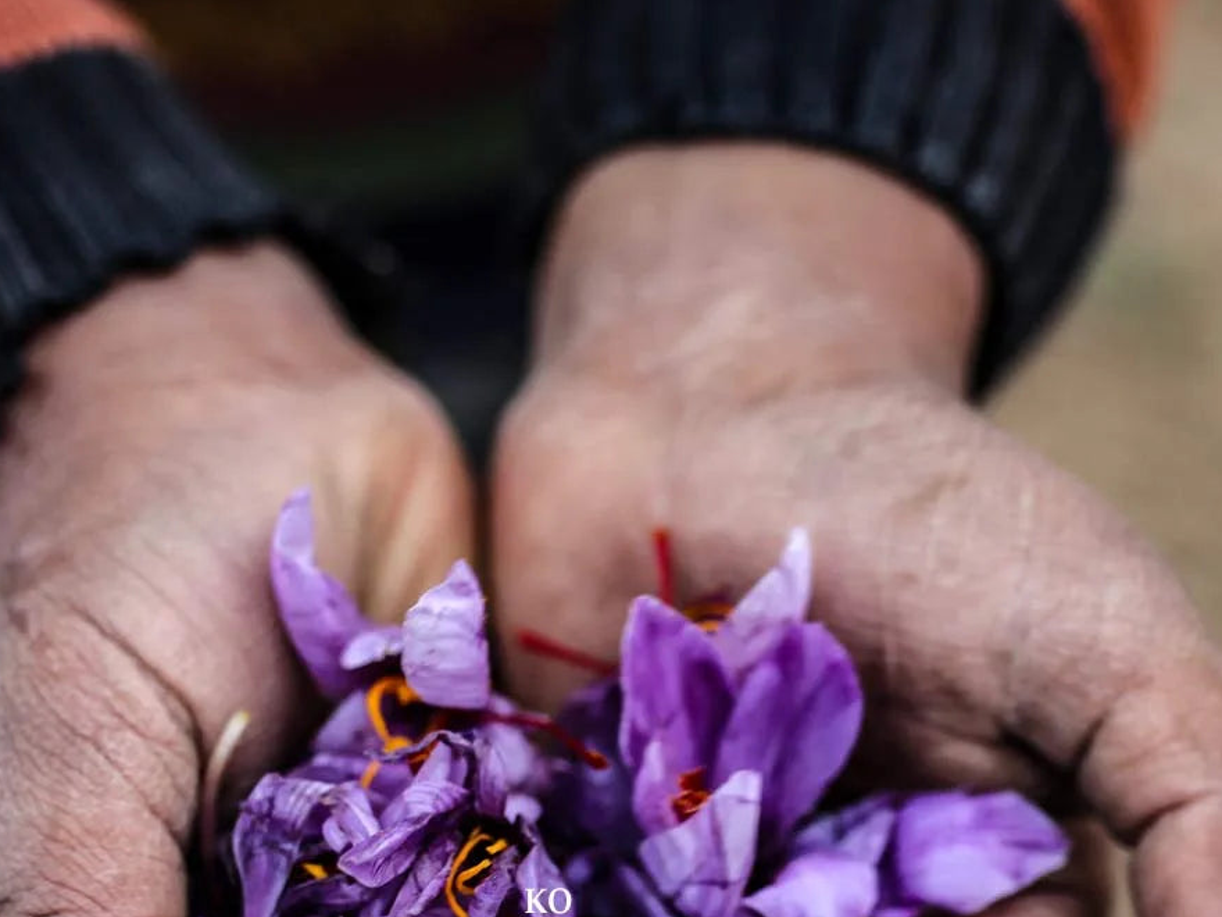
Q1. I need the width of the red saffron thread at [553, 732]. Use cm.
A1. 0.2 centimeters

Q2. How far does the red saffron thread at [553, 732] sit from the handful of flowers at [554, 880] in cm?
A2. 2.9 centimeters

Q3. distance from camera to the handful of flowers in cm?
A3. 34.5 centimeters

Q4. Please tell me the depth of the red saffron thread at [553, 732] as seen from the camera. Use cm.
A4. 36.8 centimeters

